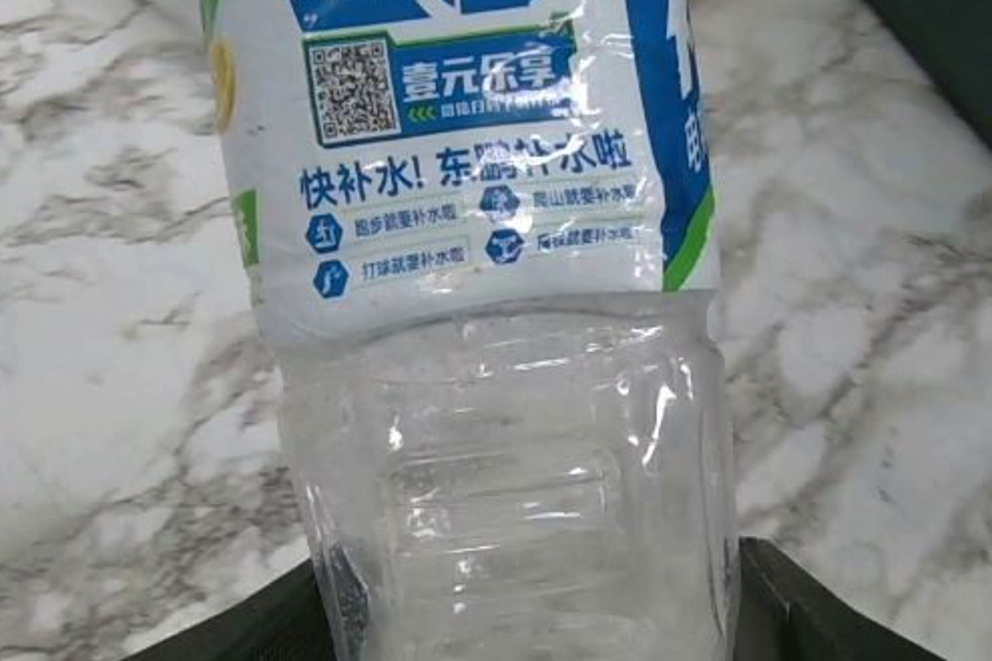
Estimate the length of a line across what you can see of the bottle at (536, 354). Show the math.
Real size ≈ 5.7 cm
Endpoints: (285, 392), (706, 329)
Apparent size = √((706 − 285)² + (392 − 329)²) = 426 px
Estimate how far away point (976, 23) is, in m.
0.475
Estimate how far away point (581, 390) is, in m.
0.116
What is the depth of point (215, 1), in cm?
10.4
